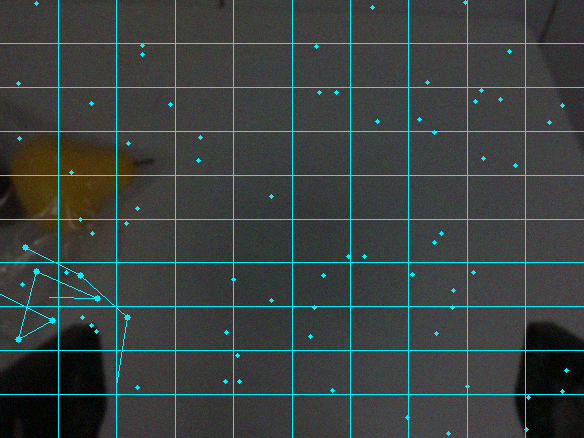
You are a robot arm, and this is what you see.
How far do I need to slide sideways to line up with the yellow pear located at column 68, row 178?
left: 17.6 centimetres

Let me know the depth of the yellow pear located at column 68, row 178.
43.2 centimetres

